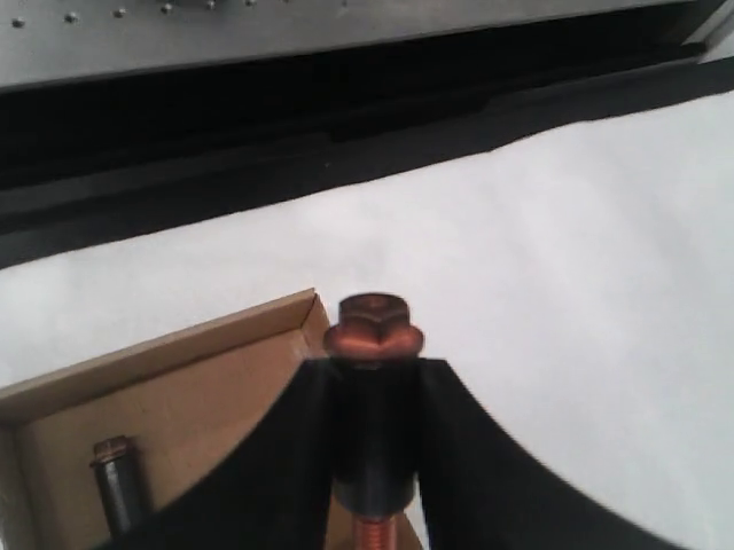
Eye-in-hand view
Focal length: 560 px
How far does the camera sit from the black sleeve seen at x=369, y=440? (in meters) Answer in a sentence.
The black sleeve seen at x=369, y=440 appears at a camera distance of 0.106 m.
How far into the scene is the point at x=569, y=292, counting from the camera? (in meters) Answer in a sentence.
Along the camera's viewing axis, the point at x=569, y=292 is 0.400 m out.
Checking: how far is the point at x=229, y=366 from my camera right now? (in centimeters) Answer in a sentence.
The camera is separated from the point at x=229, y=366 by 31.4 cm.
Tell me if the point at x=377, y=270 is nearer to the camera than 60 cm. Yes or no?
Yes.
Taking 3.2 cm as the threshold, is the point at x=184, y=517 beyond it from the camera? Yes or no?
Yes.
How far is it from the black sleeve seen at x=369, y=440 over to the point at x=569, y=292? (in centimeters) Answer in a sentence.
The actual distance between the black sleeve seen at x=369, y=440 and the point at x=569, y=292 is close to 32.6 cm.
